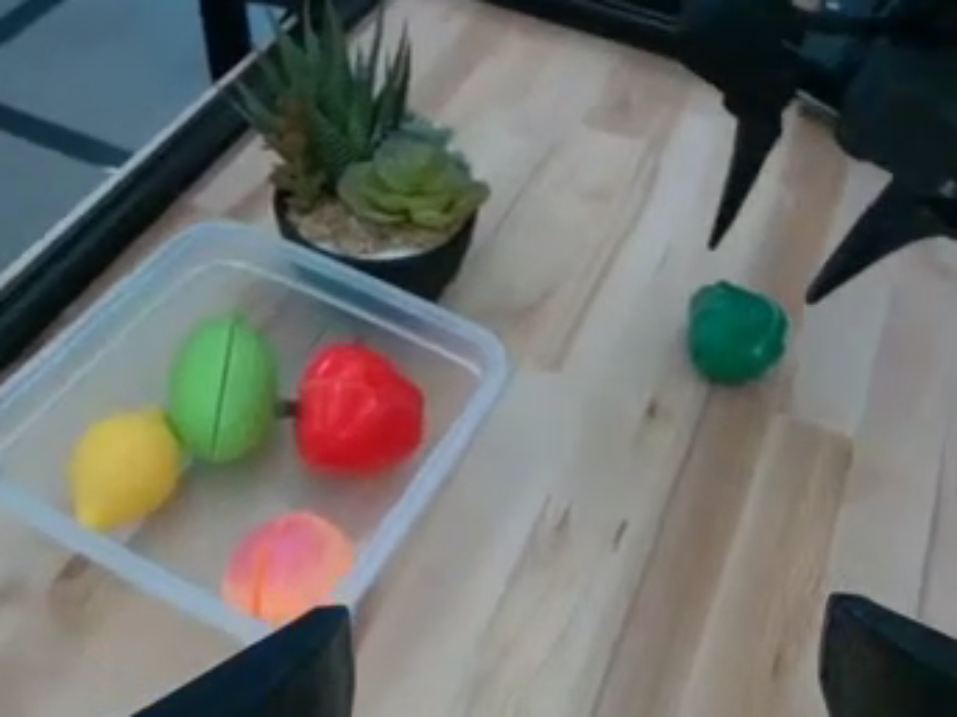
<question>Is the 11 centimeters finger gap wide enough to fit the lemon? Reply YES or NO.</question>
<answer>YES</answer>
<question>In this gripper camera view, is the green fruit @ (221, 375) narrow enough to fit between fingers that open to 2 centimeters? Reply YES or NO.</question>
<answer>NO</answer>
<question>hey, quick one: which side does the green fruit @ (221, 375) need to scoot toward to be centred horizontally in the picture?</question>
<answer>right</answer>
